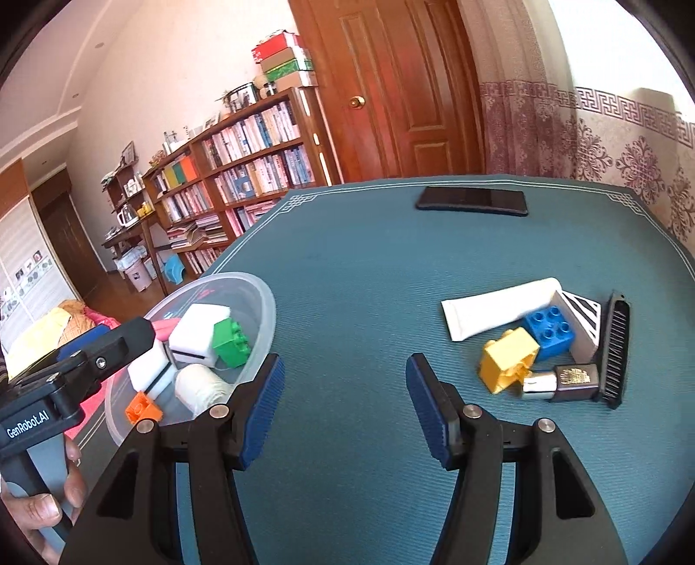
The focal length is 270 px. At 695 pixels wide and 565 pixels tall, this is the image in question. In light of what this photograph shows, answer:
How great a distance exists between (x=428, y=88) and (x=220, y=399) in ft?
4.383

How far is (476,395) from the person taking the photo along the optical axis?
5.82 inches

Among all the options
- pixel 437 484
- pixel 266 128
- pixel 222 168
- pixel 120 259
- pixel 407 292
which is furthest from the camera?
pixel 120 259

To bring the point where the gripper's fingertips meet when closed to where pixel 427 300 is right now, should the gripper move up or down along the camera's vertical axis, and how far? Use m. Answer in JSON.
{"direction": "up", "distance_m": 0.027}

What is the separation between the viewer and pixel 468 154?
105.2 centimetres

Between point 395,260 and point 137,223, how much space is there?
7.639ft

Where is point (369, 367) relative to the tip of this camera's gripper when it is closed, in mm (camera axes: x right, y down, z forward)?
(18, 20, 62)

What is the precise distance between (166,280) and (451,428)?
2.859 metres

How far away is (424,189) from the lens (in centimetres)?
39.7

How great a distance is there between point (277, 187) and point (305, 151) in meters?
0.337

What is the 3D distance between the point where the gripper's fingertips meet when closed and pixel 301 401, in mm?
77

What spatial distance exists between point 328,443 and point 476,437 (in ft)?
0.384

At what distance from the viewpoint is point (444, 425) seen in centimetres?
6.9

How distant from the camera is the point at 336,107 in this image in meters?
1.121

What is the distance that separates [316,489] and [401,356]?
0.367 feet

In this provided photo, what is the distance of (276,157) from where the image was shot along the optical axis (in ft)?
4.180

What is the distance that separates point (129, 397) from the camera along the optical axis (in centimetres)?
20.3

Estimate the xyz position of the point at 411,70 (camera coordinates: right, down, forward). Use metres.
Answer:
(0.310, -1.000, 0.881)

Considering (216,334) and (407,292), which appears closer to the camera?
(216,334)

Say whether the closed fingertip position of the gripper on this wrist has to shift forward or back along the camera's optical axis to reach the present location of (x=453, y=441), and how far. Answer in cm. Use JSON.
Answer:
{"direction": "back", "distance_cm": 6.4}

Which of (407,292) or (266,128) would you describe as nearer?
(407,292)

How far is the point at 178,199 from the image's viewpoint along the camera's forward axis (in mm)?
1727

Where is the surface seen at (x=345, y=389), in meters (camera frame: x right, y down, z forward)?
(0.001, 0.071, 0.182)

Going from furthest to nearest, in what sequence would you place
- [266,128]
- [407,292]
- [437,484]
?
[266,128] > [407,292] > [437,484]

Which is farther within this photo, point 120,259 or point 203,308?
point 120,259

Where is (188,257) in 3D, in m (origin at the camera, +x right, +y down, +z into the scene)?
(-1.347, -0.289, 2.043)

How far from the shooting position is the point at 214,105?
1.271 m
